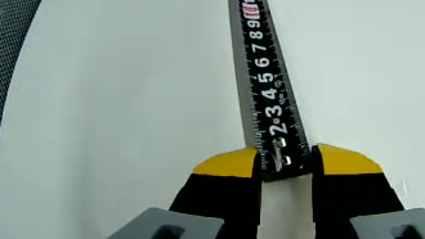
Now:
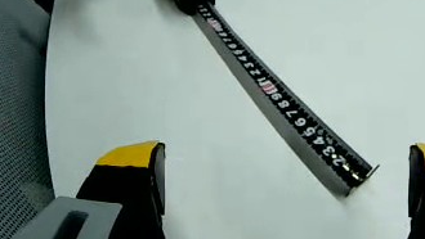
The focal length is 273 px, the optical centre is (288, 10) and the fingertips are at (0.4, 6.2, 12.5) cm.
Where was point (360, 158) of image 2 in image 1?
[304, 139]
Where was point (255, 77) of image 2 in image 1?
out of view
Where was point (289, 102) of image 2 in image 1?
[263, 35]
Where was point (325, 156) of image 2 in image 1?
[264, 115]
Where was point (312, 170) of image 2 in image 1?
[245, 125]
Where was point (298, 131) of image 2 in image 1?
[250, 72]
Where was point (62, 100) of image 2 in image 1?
out of view
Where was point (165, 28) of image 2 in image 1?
out of view
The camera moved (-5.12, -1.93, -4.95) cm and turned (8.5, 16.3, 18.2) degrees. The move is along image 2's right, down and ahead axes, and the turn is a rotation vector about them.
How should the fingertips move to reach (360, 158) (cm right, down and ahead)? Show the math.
Match in image 1: (304, 139)
Lens distortion: too large to triangulate
Depth by eye ~ 15.8 cm
Right of the camera ~ 4.8 cm
Down from the camera ~ 9.8 cm
From the fingertips = (right, down, depth) - fingertips = (4.8, 9.8, 15.8) - (0.4, 6.2, 12.5) = (4.4, 3.6, 3.3) cm
Would the fingertips close on that exact spot? no
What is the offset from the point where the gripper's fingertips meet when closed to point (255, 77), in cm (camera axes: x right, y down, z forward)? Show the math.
Match in image 1: out of view, so can't triangulate
Depth by eye ~ 21.9 cm
Right of the camera = (x - centre x) * depth / focal length = (255 - 288) * 21.9 / 273 = -2.6 cm
Down from the camera = (y - centre y) * depth / focal length = (77 - 10) * 21.9 / 273 = 5.4 cm
From the fingertips = (right, down, depth) - fingertips = (-2.6, 5.4, 21.9) - (0.4, 6.2, 12.5) = (-3.0, -0.8, 9.4) cm
Would the fingertips close on that exact spot? no
